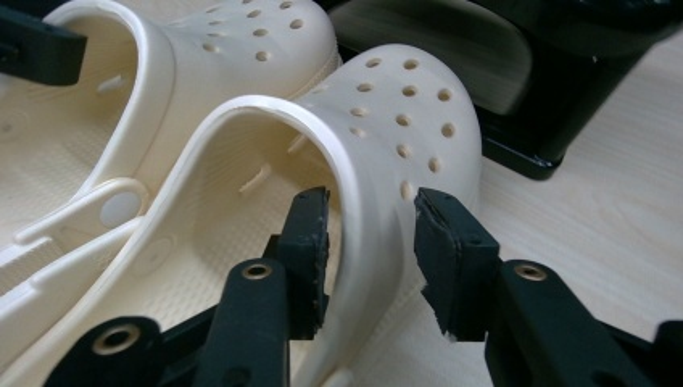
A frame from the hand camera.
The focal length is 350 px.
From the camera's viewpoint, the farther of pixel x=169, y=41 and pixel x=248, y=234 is pixel x=248, y=234.
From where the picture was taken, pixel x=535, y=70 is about 0.277 m away.
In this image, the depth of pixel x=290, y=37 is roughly 0.195 m.
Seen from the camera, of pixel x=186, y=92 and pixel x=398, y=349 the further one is pixel x=398, y=349.
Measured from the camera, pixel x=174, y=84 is 0.122 m away.
